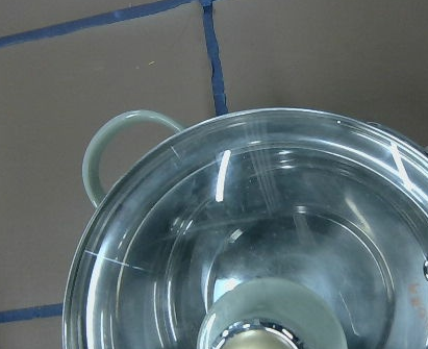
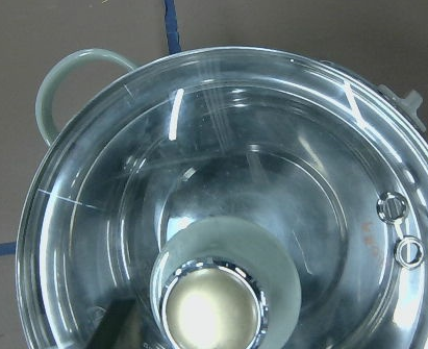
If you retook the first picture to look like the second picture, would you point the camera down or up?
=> down
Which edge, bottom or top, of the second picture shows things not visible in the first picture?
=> bottom
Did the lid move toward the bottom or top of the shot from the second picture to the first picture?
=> bottom
